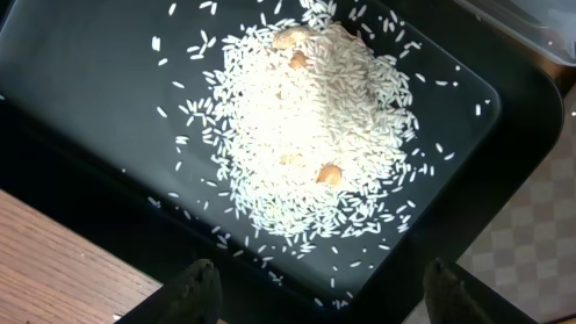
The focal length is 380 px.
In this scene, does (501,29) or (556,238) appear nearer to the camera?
(501,29)

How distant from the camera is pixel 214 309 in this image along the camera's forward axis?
0.097 meters

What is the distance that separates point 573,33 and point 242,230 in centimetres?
20.8

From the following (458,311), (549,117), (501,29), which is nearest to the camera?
(458,311)

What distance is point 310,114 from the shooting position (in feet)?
0.653

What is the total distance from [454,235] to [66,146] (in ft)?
0.723

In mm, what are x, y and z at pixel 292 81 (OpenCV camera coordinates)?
(2, -42, 196)

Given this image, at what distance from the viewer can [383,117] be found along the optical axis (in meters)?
0.200

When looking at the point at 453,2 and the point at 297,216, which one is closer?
the point at 453,2

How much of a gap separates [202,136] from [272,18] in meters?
0.075

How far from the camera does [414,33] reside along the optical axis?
18.9 cm

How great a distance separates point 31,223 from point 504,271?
0.289 metres

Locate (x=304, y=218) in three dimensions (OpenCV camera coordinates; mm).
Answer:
(10, 33, 223)

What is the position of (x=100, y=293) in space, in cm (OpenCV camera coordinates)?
(-11.9, 8.3, 25.3)

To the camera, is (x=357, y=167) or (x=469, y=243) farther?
(x=357, y=167)

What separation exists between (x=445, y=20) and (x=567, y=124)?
9.2cm

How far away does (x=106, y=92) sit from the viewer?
0.698 feet

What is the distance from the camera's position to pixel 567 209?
0.679 feet

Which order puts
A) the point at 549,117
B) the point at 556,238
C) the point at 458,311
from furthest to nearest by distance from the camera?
1. the point at 556,238
2. the point at 549,117
3. the point at 458,311

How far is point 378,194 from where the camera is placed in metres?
0.214

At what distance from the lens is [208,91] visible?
0.206 meters

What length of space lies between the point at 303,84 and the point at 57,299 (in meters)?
0.210

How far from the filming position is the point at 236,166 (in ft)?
0.709
